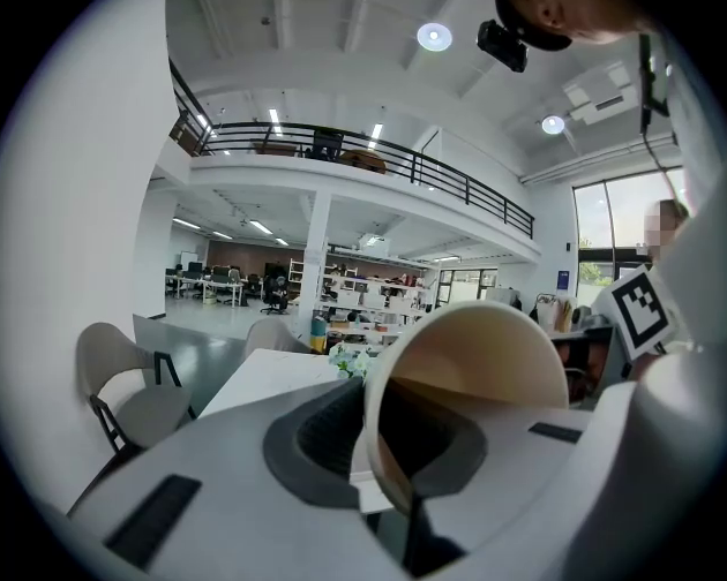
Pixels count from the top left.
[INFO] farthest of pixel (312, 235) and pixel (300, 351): pixel (312, 235)
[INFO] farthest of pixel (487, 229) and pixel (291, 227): pixel (291, 227)
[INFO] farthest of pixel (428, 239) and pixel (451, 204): pixel (428, 239)
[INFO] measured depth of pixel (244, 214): 401 cm
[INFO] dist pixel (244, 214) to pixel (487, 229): 587 cm
